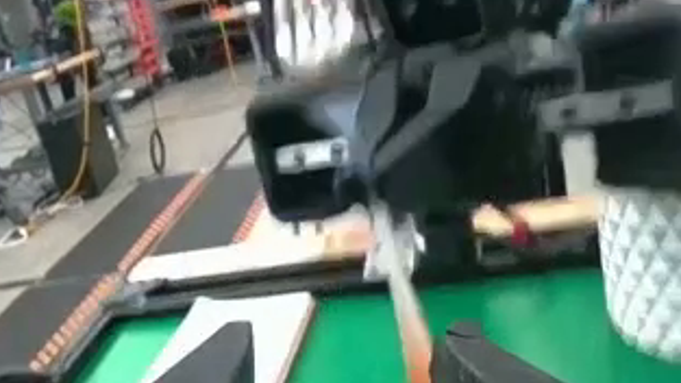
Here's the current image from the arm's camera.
Using depth, how far is point x=497, y=125 from point x=527, y=373?
(A) 4.0 centimetres
(B) 6.8 centimetres
(C) 19.9 centimetres
(D) 11.6 centimetres
Answer: C
Camera-to-point x=53, y=371 range?
(A) 19.8 centimetres
(B) 10.5 centimetres
(C) 37.2 centimetres
(D) 69.9 centimetres
Answer: D
What is the distance between point x=27, y=286 and point x=53, y=371, measured point to point?
(A) 314.0 centimetres
(B) 604.8 centimetres
Answer: A
